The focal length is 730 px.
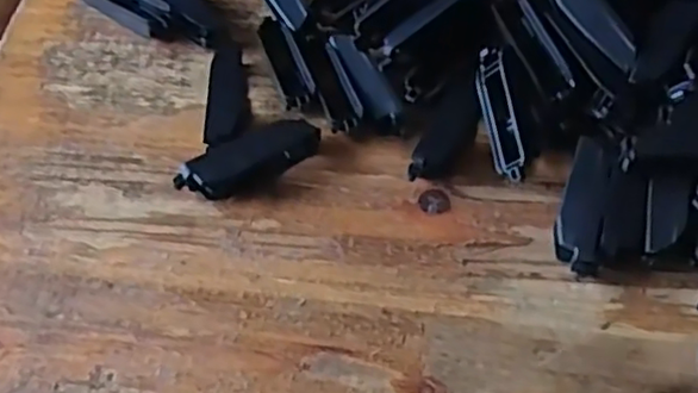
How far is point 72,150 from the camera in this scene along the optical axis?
38.7cm

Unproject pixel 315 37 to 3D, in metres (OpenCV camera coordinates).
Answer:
(-0.019, -0.089, 0.410)

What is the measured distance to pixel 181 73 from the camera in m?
0.419

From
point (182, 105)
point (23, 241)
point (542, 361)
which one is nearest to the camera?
point (542, 361)

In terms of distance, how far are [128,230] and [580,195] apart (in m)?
0.219

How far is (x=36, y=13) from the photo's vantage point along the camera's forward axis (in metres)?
0.444

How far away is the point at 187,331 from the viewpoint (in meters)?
0.331

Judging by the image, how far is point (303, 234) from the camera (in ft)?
1.173

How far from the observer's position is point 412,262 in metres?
0.348

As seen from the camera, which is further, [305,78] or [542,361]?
[305,78]

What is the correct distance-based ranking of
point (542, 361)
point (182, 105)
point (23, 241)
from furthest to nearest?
point (182, 105), point (23, 241), point (542, 361)

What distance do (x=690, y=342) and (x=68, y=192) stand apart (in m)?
0.306

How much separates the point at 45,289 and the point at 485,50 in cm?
24.7

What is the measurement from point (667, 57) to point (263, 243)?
22.3 centimetres

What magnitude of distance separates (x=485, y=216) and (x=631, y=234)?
0.068m

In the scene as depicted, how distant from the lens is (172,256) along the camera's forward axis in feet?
1.153

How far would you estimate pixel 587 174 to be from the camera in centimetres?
35.3

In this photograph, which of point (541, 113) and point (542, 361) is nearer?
point (542, 361)

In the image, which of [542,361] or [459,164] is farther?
[459,164]

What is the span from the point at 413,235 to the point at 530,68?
106mm

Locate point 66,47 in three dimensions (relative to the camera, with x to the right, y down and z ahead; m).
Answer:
(-0.167, -0.088, 0.432)

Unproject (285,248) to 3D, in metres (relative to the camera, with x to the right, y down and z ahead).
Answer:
(-0.031, 0.025, 0.353)

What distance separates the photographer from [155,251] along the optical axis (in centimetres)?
35.3
